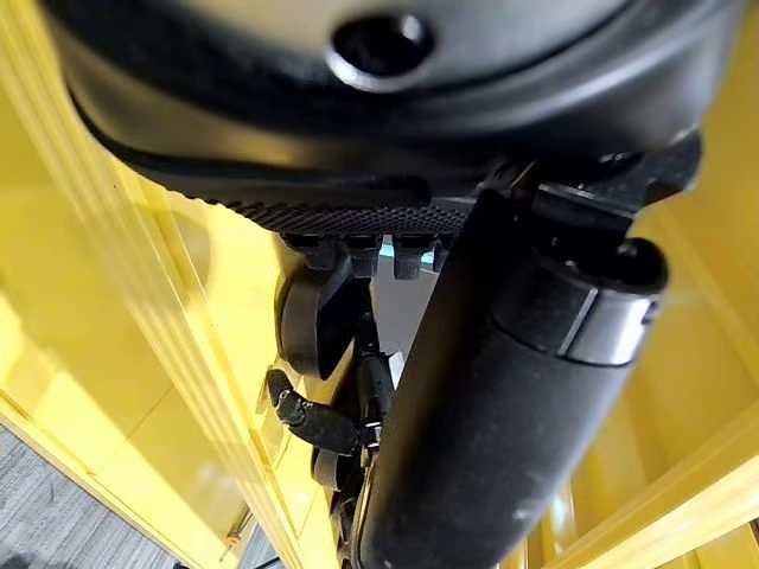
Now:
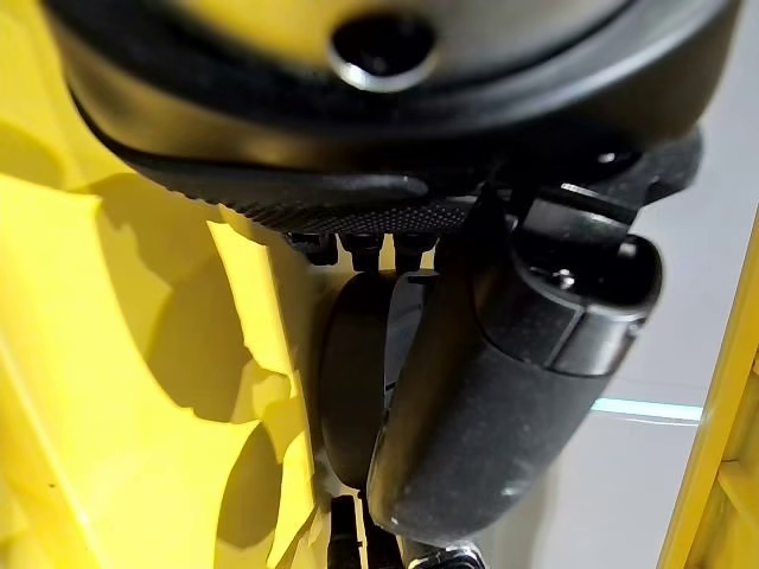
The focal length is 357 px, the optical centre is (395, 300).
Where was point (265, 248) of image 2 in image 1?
hidden
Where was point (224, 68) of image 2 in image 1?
on the gripper
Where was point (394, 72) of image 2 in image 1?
on the gripper
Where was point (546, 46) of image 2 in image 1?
on the gripper
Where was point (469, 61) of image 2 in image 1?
on the gripper
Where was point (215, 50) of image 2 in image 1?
on the gripper
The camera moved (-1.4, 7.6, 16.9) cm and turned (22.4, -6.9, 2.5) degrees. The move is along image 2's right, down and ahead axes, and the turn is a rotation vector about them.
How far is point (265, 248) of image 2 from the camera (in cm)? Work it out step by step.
Same point in image 1: hidden, so can't triangulate
Depth ~ 14.1 cm
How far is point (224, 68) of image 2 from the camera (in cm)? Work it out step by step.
Same point in image 1: it moves with the camera, so can't triangulate
Depth ~ 4.7 cm
